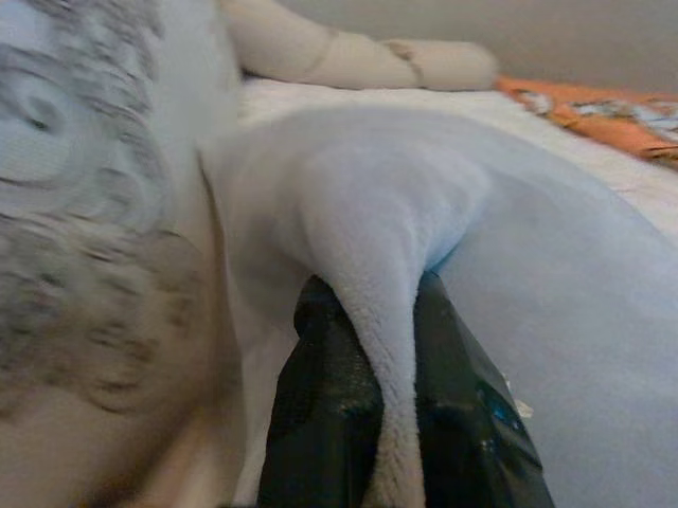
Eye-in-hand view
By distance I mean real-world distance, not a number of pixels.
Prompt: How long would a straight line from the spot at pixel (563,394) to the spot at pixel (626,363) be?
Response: 1.9 centimeters.

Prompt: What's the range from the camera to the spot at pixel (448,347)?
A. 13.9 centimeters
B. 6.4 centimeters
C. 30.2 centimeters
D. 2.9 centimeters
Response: B. 6.4 centimeters

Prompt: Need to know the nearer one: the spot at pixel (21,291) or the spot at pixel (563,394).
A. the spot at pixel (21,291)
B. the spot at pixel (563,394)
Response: B. the spot at pixel (563,394)

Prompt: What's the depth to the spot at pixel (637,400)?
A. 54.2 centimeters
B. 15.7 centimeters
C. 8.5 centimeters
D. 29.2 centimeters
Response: C. 8.5 centimeters

